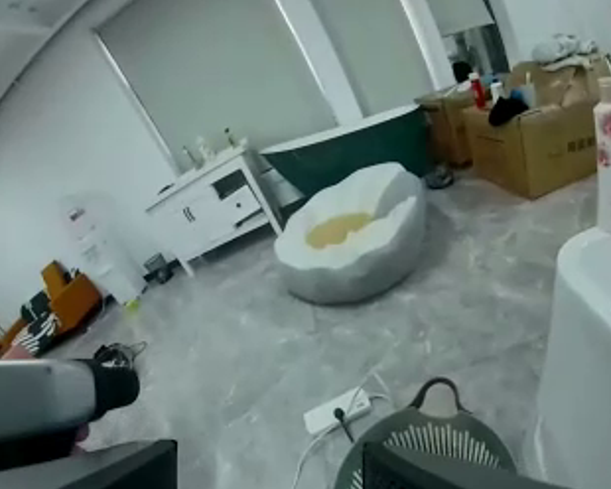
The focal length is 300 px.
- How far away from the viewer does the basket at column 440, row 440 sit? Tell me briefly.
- About 0.52 m from the camera.
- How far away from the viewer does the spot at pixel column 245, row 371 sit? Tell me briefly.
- About 1.24 m from the camera.
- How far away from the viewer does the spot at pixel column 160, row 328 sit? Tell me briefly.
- About 1.98 m from the camera.
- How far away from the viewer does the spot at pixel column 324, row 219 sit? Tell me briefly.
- About 1.75 m from the camera.
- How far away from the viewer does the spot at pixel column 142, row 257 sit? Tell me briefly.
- About 3.00 m from the camera.
